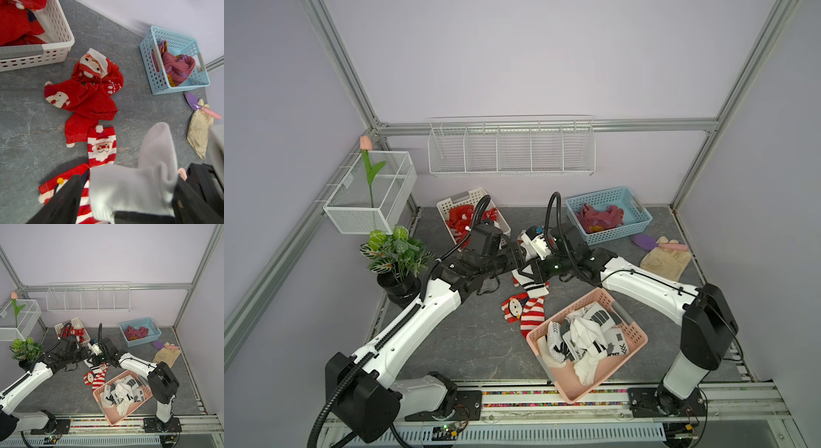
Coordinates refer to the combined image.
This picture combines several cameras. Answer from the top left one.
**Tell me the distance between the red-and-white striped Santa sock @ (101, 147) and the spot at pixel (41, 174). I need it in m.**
Around 0.131m.

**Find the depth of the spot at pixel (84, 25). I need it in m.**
Around 0.384m.

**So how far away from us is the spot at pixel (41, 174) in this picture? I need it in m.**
Around 0.267m.

